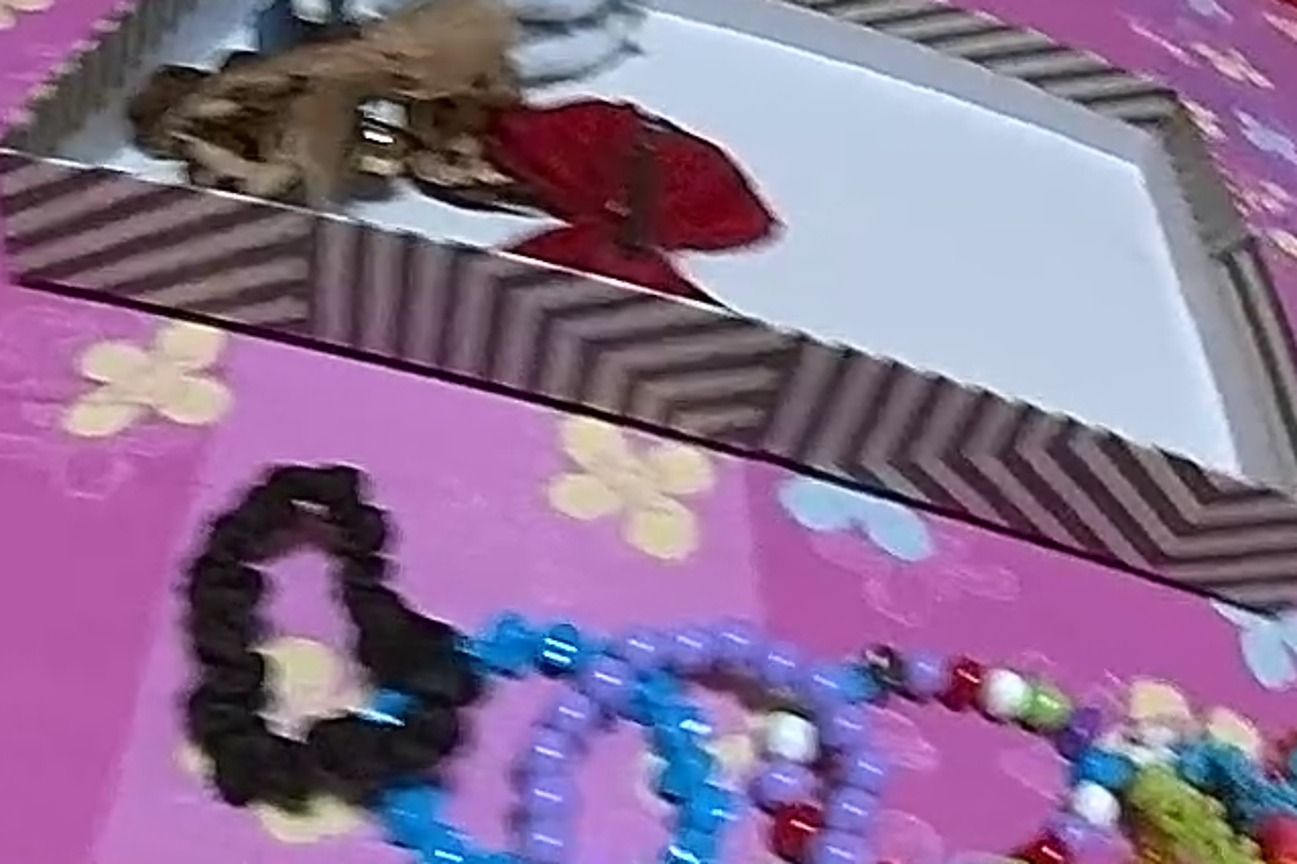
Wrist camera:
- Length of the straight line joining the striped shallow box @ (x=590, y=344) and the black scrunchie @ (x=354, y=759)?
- 10.8 centimeters.
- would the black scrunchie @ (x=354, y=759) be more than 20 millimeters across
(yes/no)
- Yes.
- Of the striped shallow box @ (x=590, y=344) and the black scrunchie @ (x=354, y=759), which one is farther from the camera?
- The striped shallow box.
